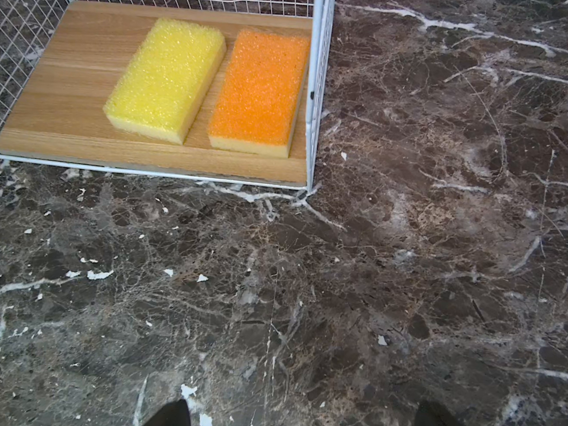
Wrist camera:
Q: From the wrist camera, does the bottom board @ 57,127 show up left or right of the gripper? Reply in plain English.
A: Left, I think.
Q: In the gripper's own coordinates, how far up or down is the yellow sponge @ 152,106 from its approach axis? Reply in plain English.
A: Move 0.080 m up.
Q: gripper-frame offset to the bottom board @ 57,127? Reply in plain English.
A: Shift 0.223 m left, 0.063 m up and 0.233 m forward.
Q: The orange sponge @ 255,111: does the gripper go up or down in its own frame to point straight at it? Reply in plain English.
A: It's up in the gripper's frame.
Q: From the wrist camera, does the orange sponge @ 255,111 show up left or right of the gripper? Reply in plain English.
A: Left, I think.
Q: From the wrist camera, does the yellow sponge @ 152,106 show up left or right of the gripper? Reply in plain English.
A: Left, I think.
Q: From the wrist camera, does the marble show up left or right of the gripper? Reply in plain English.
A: Right, I think.
